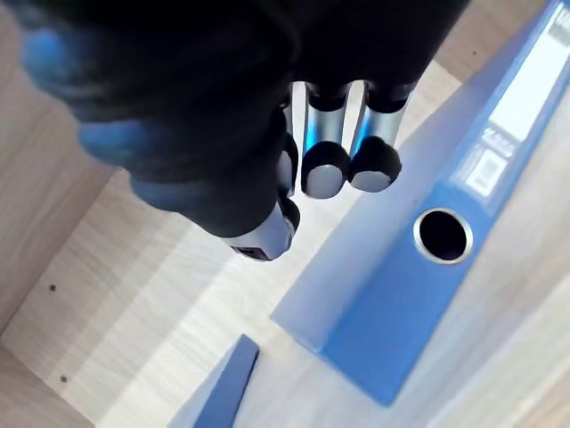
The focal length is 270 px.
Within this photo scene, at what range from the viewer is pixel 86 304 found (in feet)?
1.439

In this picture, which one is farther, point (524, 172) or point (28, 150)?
point (28, 150)

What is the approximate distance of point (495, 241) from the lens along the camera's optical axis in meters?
0.129

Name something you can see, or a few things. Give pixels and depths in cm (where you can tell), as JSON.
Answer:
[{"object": "pale wooden shelf", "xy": [134, 293], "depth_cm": 43.7}, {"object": "blue folder", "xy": [402, 293]}]

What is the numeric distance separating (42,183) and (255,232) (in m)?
0.366

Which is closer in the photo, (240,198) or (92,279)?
(240,198)

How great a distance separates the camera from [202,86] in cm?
4.7

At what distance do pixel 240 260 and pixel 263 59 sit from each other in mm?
396

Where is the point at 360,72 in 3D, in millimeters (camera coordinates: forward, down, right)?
(81, -46, 25)

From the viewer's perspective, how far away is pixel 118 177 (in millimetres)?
435

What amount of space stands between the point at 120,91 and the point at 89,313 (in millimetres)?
515

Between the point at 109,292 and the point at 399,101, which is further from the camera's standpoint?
the point at 109,292

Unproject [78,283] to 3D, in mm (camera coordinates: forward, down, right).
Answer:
(438, 97, -328)

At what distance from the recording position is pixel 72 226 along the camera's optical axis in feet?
1.348

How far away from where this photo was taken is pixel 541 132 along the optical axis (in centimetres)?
14.1

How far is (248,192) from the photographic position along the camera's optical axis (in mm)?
69

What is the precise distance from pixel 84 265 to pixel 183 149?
494mm

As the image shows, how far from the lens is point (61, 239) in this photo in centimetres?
41.0
